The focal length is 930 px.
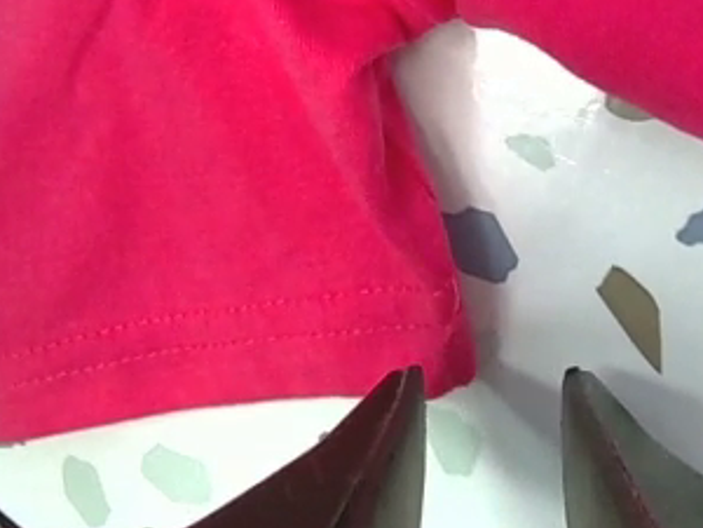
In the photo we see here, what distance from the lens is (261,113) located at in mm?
164

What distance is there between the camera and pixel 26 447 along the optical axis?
0.236 m

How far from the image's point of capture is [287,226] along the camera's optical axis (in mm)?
167

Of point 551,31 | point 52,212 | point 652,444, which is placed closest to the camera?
point 652,444

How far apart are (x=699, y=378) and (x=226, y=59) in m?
0.096

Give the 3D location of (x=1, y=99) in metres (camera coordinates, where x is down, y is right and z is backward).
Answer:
(-0.030, -0.064, -0.183)

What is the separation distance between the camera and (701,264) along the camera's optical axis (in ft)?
0.444

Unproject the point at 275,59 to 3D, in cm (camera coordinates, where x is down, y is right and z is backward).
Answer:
(-3.4, -1.2, -16.0)

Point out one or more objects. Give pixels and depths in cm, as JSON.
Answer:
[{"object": "armpit", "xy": [413, 34], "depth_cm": 14.4}]

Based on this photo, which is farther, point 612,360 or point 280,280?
point 280,280

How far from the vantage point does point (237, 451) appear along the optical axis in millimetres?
199

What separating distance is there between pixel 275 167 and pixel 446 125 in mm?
32

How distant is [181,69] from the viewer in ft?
0.549

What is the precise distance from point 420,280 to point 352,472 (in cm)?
6.0

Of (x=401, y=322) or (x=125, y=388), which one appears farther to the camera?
(x=125, y=388)

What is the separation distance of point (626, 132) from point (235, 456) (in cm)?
11.0

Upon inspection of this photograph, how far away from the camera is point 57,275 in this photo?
190 millimetres

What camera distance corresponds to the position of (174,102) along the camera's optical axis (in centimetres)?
17.0
